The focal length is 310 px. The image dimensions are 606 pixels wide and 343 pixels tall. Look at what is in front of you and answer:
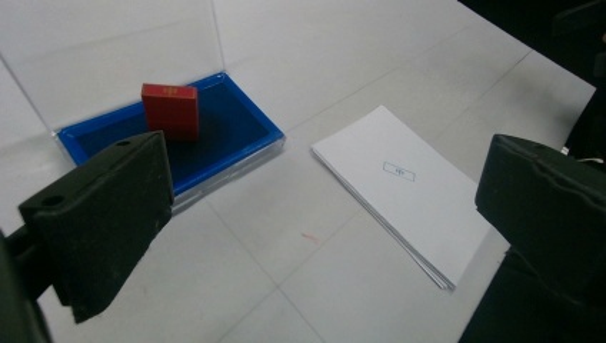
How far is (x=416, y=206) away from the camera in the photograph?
258mm

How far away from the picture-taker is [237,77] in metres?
0.294

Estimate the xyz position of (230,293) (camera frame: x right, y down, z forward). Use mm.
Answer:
(-44, 74, 189)

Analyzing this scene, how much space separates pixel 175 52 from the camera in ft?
0.954

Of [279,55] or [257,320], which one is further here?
[279,55]

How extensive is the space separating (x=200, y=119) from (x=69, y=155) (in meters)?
0.088

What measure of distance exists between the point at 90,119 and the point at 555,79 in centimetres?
58.9

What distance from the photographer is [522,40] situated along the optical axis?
536 millimetres

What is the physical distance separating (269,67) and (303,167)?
0.402ft

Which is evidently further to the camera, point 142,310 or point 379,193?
point 379,193

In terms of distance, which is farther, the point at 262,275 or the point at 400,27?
the point at 400,27

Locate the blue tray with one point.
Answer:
(246, 132)

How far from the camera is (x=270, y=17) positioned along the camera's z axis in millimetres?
364

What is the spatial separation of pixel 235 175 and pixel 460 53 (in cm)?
37.4

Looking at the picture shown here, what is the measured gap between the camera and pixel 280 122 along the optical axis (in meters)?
0.276

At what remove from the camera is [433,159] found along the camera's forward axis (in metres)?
0.296

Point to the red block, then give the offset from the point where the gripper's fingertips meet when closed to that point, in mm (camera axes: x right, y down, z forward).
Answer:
(170, 109), offset (-90, -36, 93)

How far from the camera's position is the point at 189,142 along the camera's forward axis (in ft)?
0.739

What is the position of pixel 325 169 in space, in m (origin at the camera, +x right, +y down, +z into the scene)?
(0.018, -0.002, 0.258)
